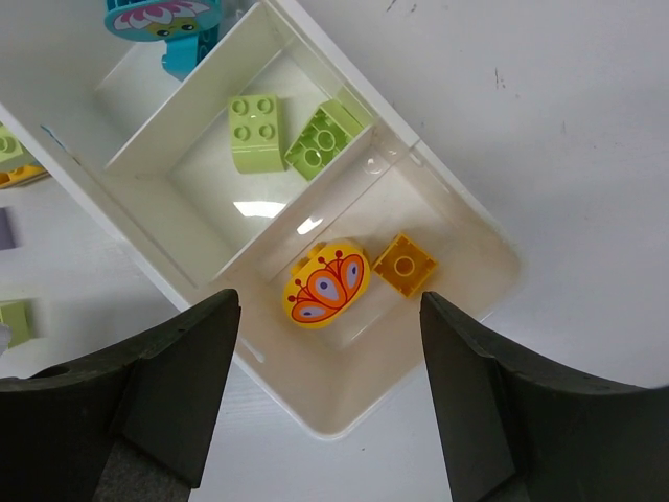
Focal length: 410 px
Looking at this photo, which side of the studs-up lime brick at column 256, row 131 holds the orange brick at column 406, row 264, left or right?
right
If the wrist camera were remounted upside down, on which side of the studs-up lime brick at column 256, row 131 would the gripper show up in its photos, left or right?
left
